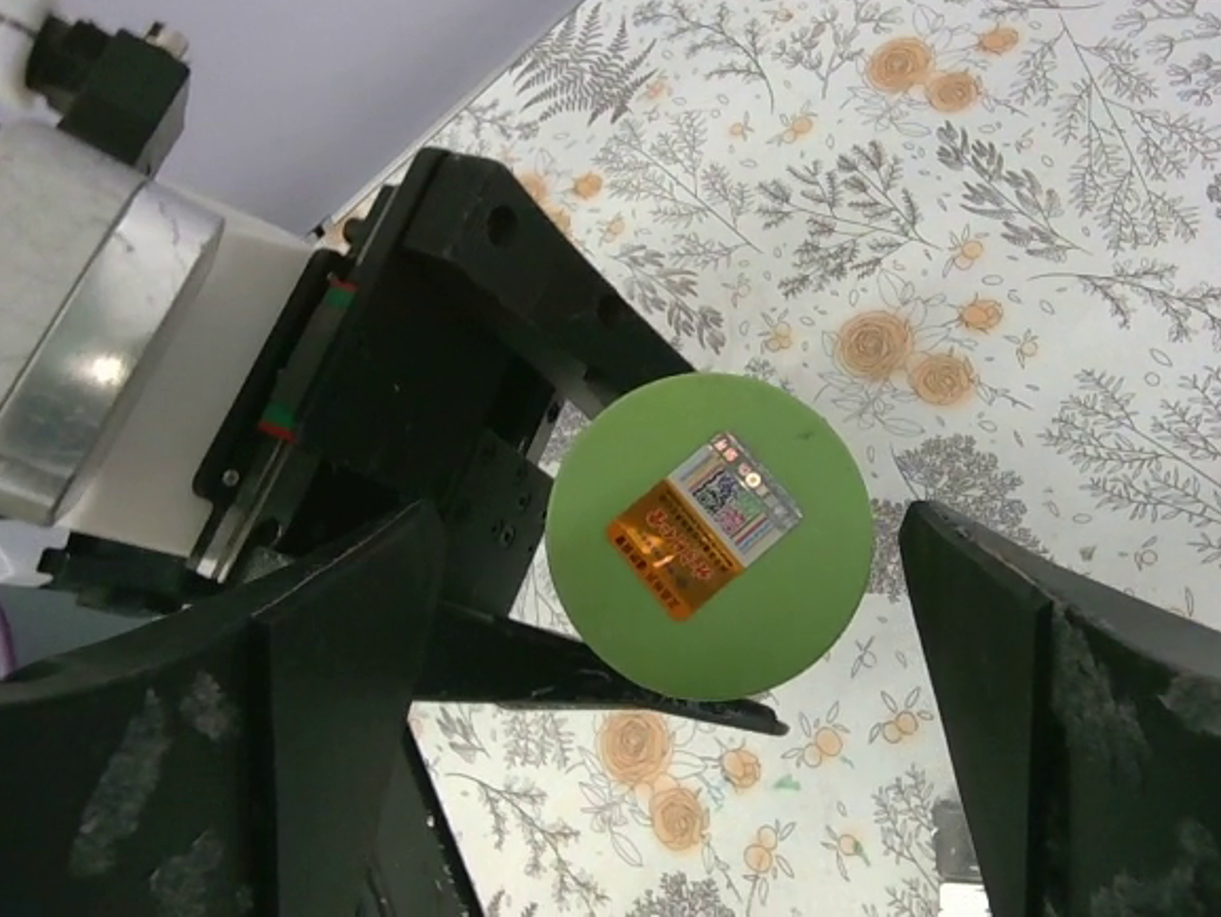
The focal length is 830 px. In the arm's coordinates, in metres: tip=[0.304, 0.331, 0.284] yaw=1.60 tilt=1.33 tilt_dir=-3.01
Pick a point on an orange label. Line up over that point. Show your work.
Orange label: at (660, 535)
Where the gripper would land: (666, 526)
Error right in the image: about 0.010 m
Error up in the image: about -0.009 m
Image right, in the arm's axes = (cos(yaw), sin(yaw)) = (cos(1.60), sin(1.60)) = (-0.029, 1.000)
Image up, in the arm's axes = (-sin(yaw), cos(yaw)) = (-1.000, -0.029)
Move = error right * image right + error up * image up = 0.010 * (-0.029, 1.000) + (-0.009) * (-1.000, -0.029) = (0.009, 0.010) m
Target = tip + move = (0.304, 0.331) + (0.009, 0.010) = (0.313, 0.341) m
Length of the move = sqrt(0.009^2 + 0.010^2) = 0.013 m
Lined up already (within 0.02 m)? 0.013 < 0.02, so yes
